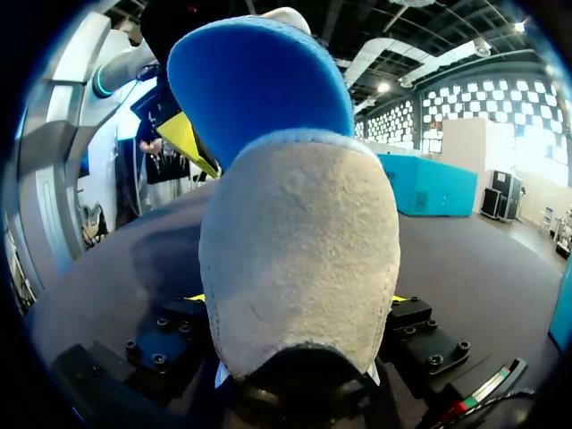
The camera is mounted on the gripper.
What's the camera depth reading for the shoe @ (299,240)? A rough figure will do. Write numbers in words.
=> Forty-eight millimetres
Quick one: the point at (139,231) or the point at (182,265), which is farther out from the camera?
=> The point at (139,231)
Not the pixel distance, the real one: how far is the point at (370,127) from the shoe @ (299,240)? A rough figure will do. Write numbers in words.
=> Eight thousand fifty-two millimetres
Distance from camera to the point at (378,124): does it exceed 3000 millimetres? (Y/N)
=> Y
